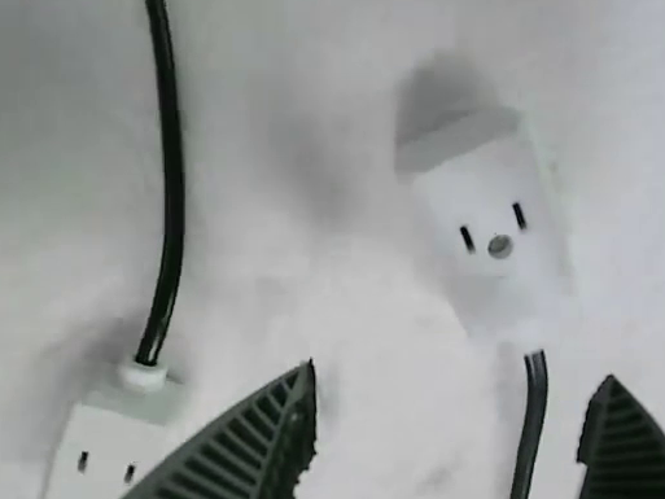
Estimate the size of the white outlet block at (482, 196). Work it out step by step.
True span ≈ 5.7 cm
Edge pixels: (451, 122), (533, 318)
Span in the image = √((533 − 451)² + (318 − 122)²) = 212 px
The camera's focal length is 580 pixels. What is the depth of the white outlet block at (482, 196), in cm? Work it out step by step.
Distance from the camera = focal length × true span / span in the image = 580 × 5.7 / 212 = 15.6 cm
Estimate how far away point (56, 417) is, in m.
0.173
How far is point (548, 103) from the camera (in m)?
0.144
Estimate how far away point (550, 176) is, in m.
0.148
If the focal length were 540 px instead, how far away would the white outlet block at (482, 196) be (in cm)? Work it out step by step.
Distance from the camera = focal length × true span / span in the image = 540 × 5.7 / 212 = 14.5 cm
